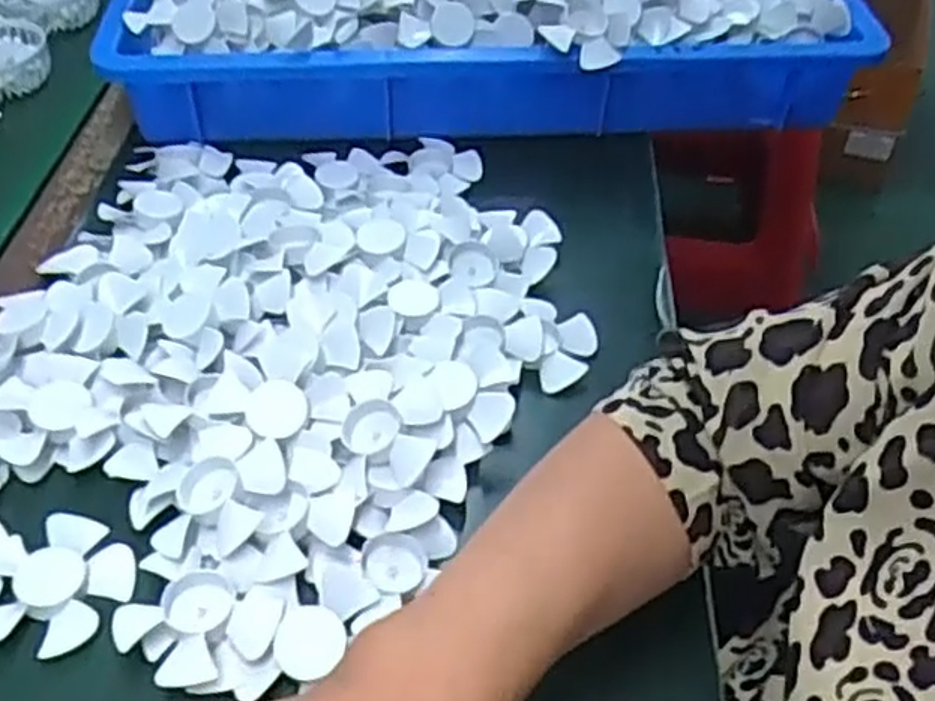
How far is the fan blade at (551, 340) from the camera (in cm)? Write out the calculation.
Endpoints: (521, 301), (587, 372)
Real span ≈ 5.8 cm
Apparent span = √((587 - 521)² + (372 - 301)²) = 97 px
Focal length ≈ 940 px
Depth = focal length × real span / apparent span = 940 × 5.8 / 97 = 56.2 cm
